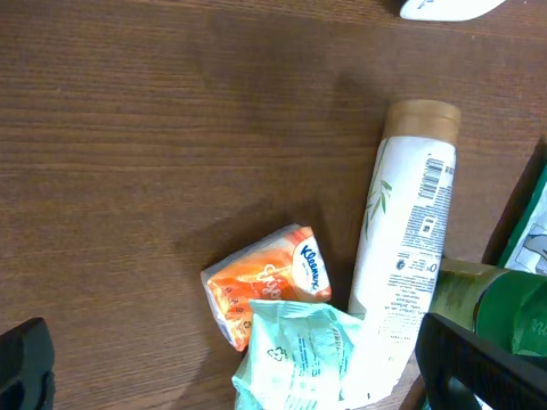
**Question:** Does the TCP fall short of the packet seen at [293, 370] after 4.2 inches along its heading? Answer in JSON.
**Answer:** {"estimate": false}

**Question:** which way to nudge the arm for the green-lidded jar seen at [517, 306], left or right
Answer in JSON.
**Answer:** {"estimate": "right"}

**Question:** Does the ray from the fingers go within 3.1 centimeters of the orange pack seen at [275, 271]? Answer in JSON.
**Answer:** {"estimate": false}

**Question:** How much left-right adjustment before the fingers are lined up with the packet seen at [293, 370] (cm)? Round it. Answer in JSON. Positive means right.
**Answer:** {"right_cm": 3}

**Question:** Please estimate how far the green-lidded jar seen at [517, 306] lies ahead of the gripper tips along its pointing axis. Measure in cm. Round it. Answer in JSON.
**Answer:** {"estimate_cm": 10}

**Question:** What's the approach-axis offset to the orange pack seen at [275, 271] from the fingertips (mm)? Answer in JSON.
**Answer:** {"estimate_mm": 115}

